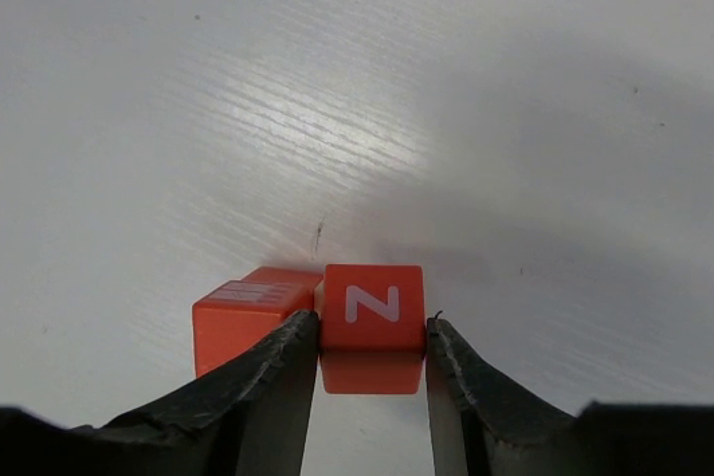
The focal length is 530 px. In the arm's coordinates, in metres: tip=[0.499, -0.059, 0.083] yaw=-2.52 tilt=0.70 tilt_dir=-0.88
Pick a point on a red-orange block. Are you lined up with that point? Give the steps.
Red-orange block: pixel (373, 302)
Where the gripper would land if it went straight down: (369, 326)
Gap right in the image: about 0.000 m
Gap up in the image: about 0.006 m
Image right, in the arm's axes = (cos(yaw), sin(yaw)) = (cos(-2.52), sin(-2.52)) = (-0.813, -0.582)
Image up, in the arm's axes = (-sin(yaw), cos(yaw)) = (0.582, -0.813)
Move = gap right * image right + gap up * image up = 0.000 * (-0.813, -0.582) + 0.006 * (0.582, -0.813) = (0.003, -0.005) m
Target = tip + move = (0.499, -0.059) + (0.003, -0.005) = (0.502, -0.064) m
Distance to move = sqrt(0.003^2 + (-0.005)^2) = 0.006 m
Lined up (within 0.02 m)? 0.006 < 0.02, so yes
